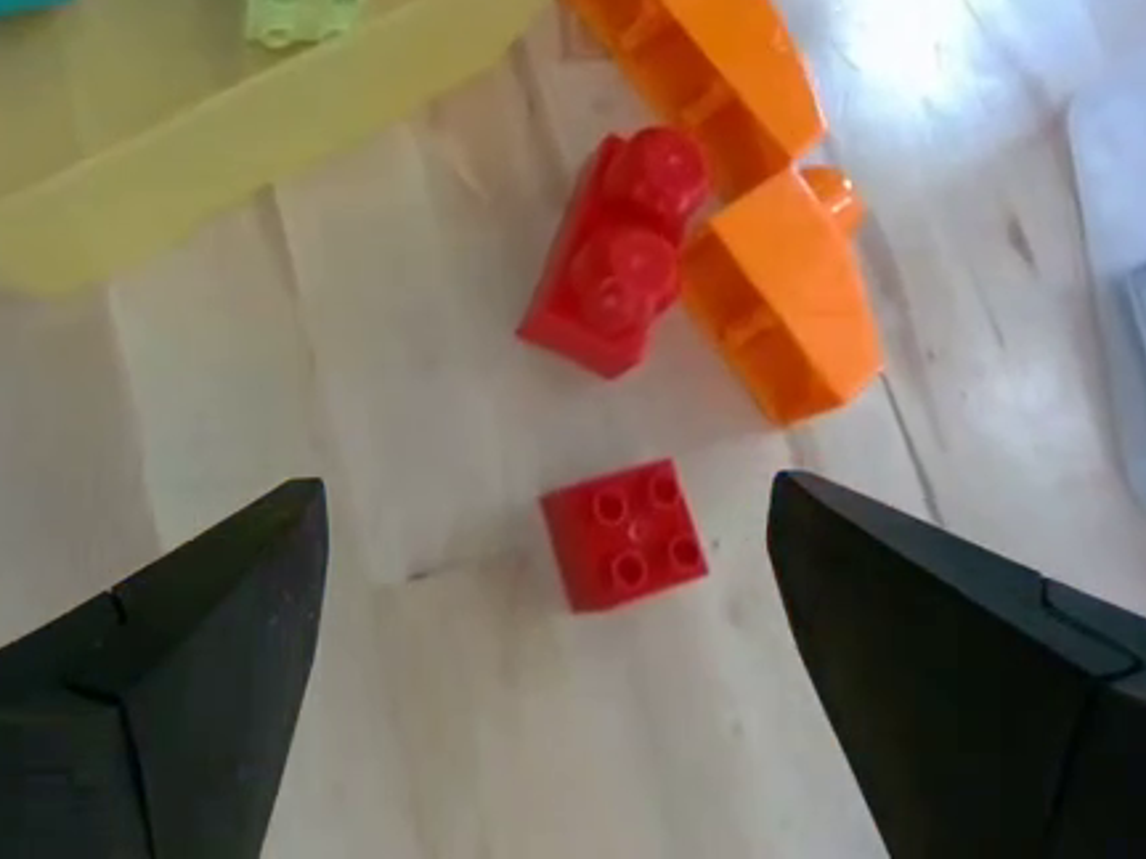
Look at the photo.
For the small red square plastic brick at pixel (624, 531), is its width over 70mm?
Nope
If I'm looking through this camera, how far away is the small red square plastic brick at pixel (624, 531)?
Roughly 215mm
